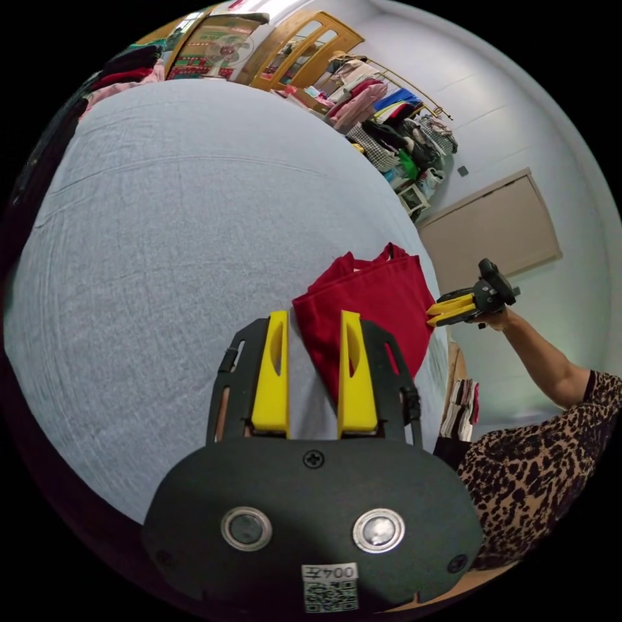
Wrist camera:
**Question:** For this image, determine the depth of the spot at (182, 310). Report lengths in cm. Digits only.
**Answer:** 12.1

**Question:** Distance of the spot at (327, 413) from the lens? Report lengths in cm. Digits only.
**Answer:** 17.7

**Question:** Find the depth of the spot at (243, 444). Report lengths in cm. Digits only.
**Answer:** 4.8

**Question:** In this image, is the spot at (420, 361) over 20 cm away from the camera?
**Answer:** yes

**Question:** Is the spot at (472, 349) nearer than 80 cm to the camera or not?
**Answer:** no

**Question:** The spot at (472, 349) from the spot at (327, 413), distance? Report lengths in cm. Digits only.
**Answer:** 254.0

